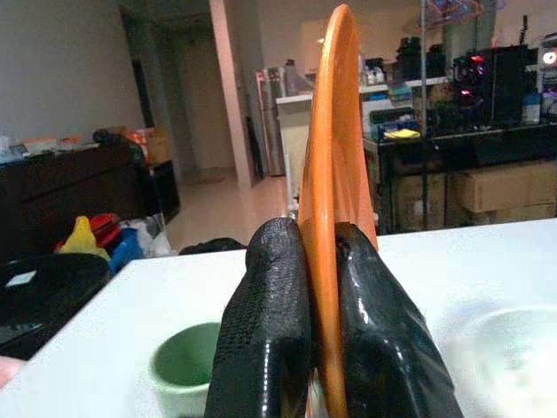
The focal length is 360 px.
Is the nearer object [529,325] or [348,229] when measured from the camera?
[348,229]

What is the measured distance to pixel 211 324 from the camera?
326mm

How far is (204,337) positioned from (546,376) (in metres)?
0.29

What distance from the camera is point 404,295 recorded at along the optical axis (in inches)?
2.53

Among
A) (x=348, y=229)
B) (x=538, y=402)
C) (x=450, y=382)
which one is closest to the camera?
(x=450, y=382)

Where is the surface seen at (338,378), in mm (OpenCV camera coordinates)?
(10, 29, 61)

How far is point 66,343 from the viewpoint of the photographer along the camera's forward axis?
46.9 cm

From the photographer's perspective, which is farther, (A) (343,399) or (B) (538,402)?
(B) (538,402)

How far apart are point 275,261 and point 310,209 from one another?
14 millimetres

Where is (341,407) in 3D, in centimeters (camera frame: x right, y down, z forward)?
(1.1, 3.4, 6.0)

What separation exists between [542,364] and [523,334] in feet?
0.08

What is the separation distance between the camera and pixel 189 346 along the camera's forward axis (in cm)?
31.3

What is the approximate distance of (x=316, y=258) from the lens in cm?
7.1

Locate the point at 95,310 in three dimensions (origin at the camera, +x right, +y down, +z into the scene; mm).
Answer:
(-277, 154, 543)

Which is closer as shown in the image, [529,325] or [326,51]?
[326,51]

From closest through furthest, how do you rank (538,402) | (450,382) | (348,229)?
(450,382)
(348,229)
(538,402)

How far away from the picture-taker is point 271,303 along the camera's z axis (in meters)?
0.06

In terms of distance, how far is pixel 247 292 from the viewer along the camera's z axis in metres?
0.07

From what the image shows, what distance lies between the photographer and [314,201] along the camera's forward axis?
75 mm

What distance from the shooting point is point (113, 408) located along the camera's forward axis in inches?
13.65

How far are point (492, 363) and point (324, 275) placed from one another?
317mm

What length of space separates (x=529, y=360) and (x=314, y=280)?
32.7 cm

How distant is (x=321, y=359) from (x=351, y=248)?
22 mm
